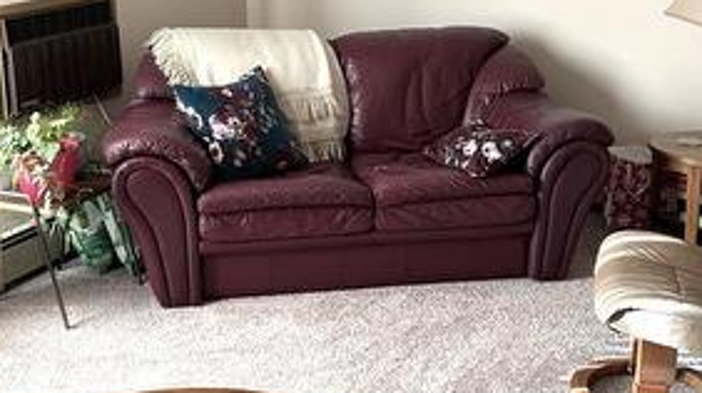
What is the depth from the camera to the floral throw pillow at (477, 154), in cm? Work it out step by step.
Opposite edges: (431, 144), (521, 163)
Actual span parallel to the image plane ≈ 34.5 cm
Span in pixels = √((521 − 431)² + (163 − 144)²) = 92 px
Focal length ≈ 1140 px
Distance from the camera = focal length × actual span ÷ span in pixels = 1140 × 34.5 ÷ 92 = 427.5 cm
